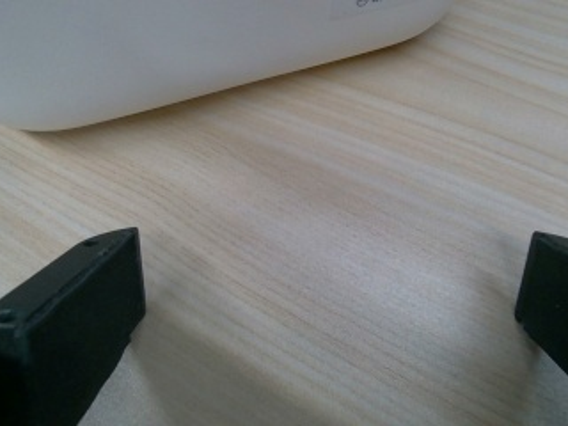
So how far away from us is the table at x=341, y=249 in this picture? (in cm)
Looks like 13.5 centimeters.
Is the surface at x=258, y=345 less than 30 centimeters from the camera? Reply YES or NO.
YES
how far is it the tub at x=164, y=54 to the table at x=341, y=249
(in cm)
Close to 9.2 centimeters.
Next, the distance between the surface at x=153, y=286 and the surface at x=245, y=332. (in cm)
Estimated: 3.6 centimeters.
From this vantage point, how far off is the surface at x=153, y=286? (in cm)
13.4 centimeters, roughly.
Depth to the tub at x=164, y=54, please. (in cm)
Looks like 13.4 centimeters.
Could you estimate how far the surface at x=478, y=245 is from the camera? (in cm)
Around 13.3 centimeters.
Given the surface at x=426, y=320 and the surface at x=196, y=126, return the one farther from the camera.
The surface at x=196, y=126 lies farther out.
